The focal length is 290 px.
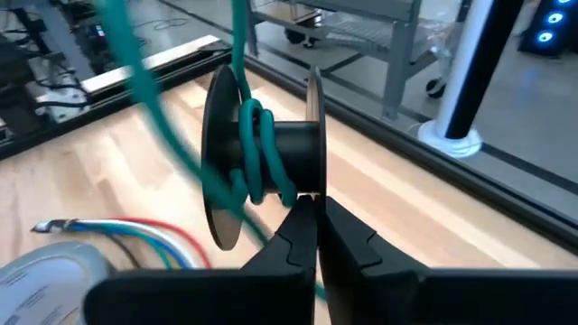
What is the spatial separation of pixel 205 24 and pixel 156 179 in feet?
10.54

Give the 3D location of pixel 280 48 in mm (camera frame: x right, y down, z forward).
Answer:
(-65, -980, 2560)

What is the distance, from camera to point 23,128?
445 mm

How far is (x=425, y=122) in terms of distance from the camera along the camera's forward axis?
162.8cm

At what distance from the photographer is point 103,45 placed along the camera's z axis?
2220 mm

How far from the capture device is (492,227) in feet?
0.94

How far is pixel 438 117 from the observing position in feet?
4.77

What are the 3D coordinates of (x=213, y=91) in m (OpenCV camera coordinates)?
(-0.026, -0.024, 0.104)

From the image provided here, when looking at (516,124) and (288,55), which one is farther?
(288,55)

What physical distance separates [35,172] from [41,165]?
1.5 centimetres

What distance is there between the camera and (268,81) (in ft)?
1.77

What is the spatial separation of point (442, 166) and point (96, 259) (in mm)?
349

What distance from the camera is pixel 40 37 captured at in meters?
1.70

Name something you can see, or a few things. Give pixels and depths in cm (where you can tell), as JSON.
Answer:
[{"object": "black spool", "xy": [289, 143], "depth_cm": 10.9}, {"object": "cord", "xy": [237, 36]}]

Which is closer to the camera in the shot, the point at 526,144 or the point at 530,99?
the point at 526,144

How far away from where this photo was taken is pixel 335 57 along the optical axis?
7.690ft

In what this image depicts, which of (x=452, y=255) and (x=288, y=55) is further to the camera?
(x=288, y=55)

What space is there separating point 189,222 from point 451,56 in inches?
56.88
